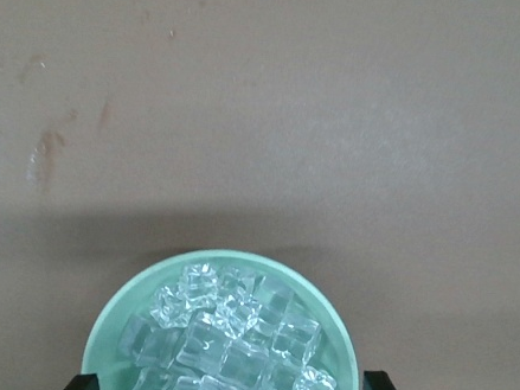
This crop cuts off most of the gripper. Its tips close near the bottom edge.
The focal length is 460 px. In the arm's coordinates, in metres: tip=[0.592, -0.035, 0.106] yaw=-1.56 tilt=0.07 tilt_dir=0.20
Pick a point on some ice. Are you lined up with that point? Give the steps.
Ice: pixel (226, 366)
Spot straight below the gripper: (242, 320)
Gap right in the image: about -0.009 m
Gap up in the image: about -0.027 m
Image right, in the arm's axes = (cos(yaw), sin(yaw)) = (cos(-1.56), sin(-1.56)) = (0.011, -1.000)
Image up, in the arm's axes = (-sin(yaw), cos(yaw)) = (1.000, 0.011)
Move = gap right * image right + gap up * image up = -0.009 * (0.011, -1.000) + (-0.027) * (1.000, 0.011) = (-0.027, 0.009) m
Goal = tip + move = (0.592, -0.035) + (-0.027, 0.009) = (0.565, -0.026) m
Distance to move = sqrt((-0.027)^2 + 0.009^2) = 0.028 m
Lined up (within 0.02 m)? 0.028 >= 0.02, so no
